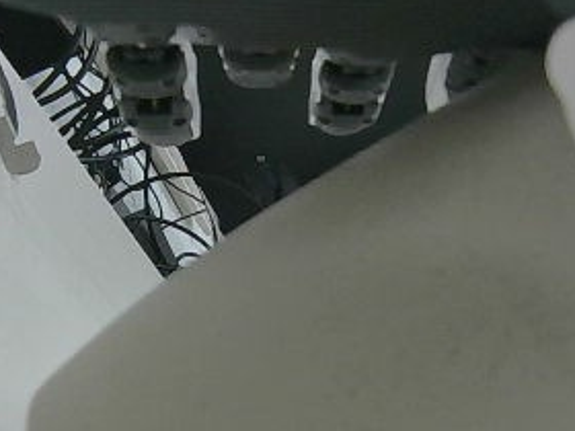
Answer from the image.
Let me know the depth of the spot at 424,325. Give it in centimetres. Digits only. 12.4
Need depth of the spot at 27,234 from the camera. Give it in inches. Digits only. 20.9
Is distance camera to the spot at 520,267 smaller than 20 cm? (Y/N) Y.
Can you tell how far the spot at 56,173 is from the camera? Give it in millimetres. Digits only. 617
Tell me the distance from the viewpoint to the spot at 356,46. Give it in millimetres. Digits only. 100
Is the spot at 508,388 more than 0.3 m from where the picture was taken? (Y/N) N.
